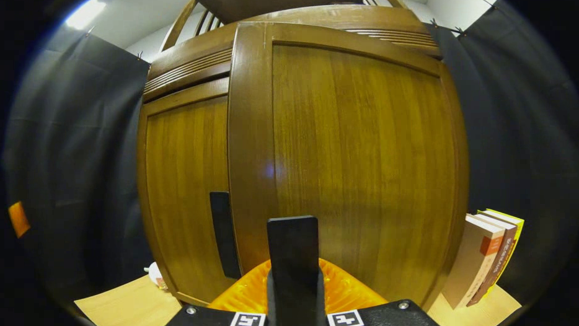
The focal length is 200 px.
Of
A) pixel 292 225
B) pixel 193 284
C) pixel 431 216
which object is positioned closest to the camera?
pixel 292 225

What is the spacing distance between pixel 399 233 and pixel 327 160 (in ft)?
0.402

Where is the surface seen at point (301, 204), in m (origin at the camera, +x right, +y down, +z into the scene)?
(0.010, 0.040, 0.162)

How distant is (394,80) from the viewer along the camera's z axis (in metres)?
0.175

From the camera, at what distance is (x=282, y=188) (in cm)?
16.0

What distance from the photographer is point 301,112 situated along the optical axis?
0.538 feet

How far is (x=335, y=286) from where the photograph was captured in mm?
92

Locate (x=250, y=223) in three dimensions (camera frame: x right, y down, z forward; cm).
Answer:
(-3.2, 5.5, 15.2)

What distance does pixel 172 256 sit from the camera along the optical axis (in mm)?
322

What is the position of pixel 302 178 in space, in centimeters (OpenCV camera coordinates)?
(1.0, 1.5, 16.3)

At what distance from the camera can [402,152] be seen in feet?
0.580

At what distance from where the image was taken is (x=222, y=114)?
0.957 ft

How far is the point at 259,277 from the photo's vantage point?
4.13 inches

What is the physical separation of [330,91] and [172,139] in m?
0.292

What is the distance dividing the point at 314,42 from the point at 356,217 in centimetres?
19.6

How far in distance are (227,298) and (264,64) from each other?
202mm

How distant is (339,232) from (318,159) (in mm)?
78

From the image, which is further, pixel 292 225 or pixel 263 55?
pixel 263 55

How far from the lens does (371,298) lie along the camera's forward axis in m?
0.076

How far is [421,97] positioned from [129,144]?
1173mm

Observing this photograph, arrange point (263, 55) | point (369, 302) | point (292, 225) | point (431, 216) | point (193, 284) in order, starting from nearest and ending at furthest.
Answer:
point (369, 302) → point (292, 225) → point (263, 55) → point (431, 216) → point (193, 284)

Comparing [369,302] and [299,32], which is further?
[299,32]

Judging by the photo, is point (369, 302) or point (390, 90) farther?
point (390, 90)
